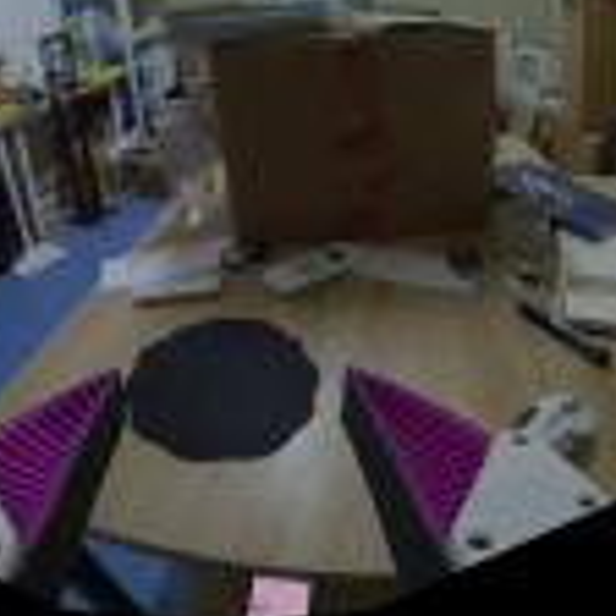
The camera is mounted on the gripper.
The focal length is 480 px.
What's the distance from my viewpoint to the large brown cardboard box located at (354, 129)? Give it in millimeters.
640mm
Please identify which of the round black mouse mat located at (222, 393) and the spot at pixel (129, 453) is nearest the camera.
The spot at pixel (129, 453)
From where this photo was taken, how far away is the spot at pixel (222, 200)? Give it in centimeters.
91.6cm
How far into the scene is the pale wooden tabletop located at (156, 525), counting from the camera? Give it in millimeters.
356mm
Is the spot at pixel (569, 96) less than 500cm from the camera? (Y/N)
Y
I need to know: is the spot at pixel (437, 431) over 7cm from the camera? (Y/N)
Y
